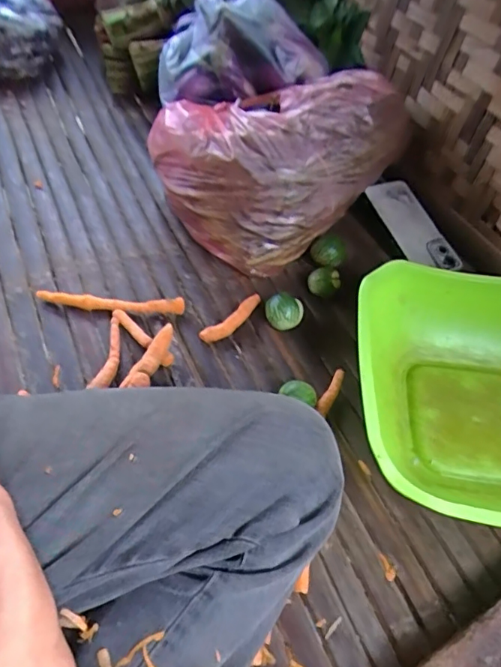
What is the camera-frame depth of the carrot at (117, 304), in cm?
60.9
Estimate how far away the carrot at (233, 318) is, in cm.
60.9
